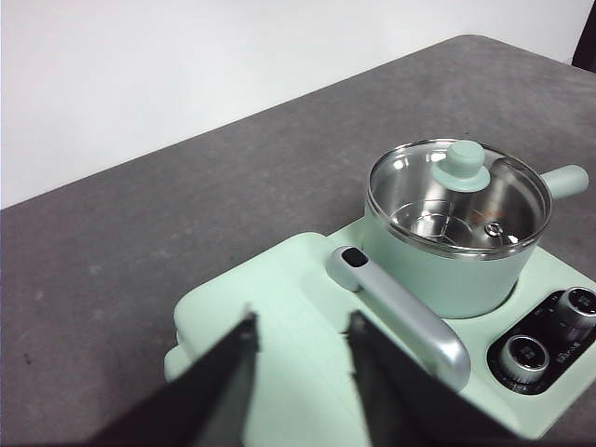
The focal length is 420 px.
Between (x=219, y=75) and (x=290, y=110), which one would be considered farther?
(x=290, y=110)

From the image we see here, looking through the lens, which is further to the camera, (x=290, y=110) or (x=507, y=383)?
(x=290, y=110)

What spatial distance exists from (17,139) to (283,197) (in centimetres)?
36.3

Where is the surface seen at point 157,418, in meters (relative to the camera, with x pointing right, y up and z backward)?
(-0.025, -0.033, -0.072)

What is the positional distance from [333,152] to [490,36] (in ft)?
2.299

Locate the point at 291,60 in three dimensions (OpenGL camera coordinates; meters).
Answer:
(-0.024, 0.296, -0.764)

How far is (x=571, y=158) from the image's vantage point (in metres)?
0.647

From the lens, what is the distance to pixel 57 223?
57.9 cm

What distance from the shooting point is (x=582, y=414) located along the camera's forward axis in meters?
0.375

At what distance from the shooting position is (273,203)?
1.954ft

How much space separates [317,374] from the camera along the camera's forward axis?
0.316 metres

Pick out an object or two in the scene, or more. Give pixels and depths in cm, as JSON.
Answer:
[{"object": "green knob", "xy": [465, 165], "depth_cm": 35.1}, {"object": "chrome handle", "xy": [402, 318], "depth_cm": 30.9}]

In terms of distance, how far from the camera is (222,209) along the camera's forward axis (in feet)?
1.937

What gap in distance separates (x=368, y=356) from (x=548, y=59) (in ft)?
3.348

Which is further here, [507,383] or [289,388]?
[507,383]

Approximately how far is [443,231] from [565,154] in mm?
367

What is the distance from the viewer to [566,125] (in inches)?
28.11

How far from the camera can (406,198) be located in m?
0.436
